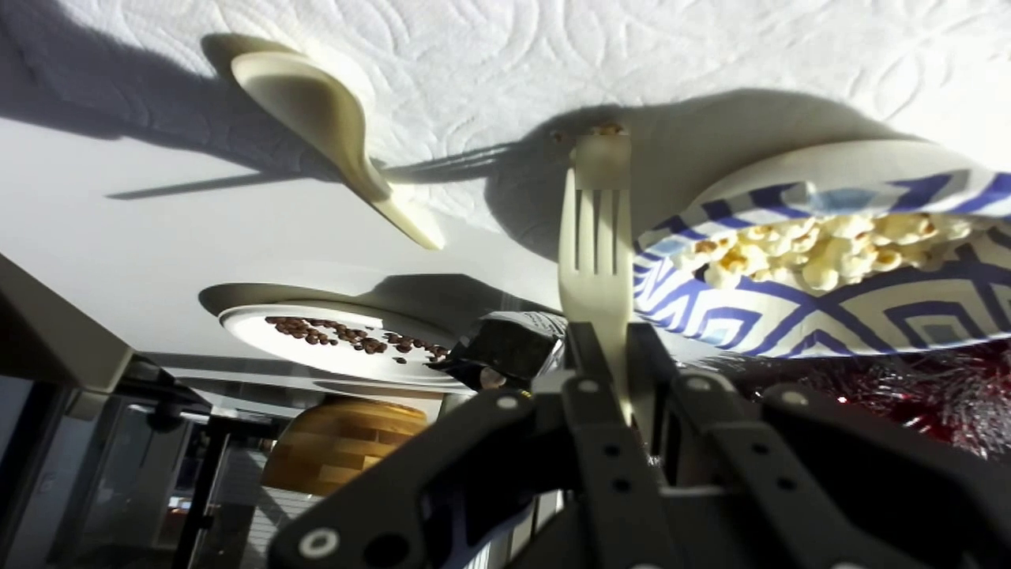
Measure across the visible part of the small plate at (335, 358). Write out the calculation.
Physical span ≈ 18.0 cm
Opposite edges: (219, 318), (432, 353)
Apparent span = sqrt((432 - 219)^2 + (353 - 318)^2) = 216 px
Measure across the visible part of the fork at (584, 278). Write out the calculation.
Physical span ≈ 2.2 cm
Opposite edges: (559, 278), (631, 278)
Apparent span = 631 - 559 = 72 px
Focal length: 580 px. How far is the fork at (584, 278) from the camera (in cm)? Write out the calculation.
Depth = focal length * physical span / apparent span = 580 * 2.2 / 72 = 17.7 cm
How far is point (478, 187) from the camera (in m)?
0.23
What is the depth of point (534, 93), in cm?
17.5
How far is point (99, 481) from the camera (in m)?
3.79
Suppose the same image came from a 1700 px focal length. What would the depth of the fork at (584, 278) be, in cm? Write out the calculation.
Depth = focal length * physical span / apparent span = 1700 * 2.2 / 72 = 51.9 cm
